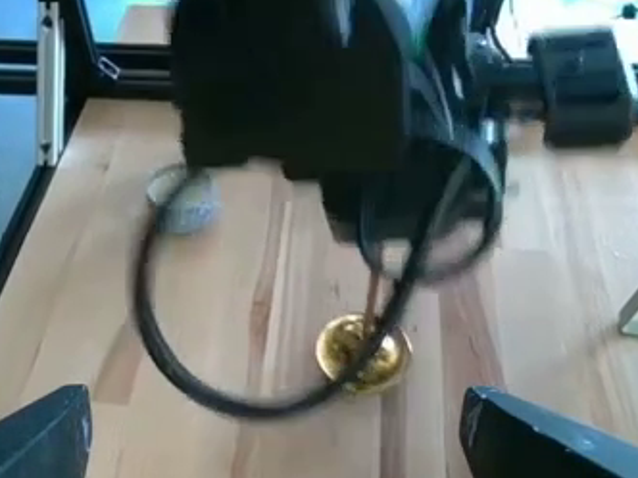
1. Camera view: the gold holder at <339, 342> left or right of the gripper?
Right.
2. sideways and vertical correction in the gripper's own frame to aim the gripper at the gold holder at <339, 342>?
Right: 0.071 meters, then down: 0.136 meters.
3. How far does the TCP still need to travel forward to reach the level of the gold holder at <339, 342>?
Approx. 0.330 meters.
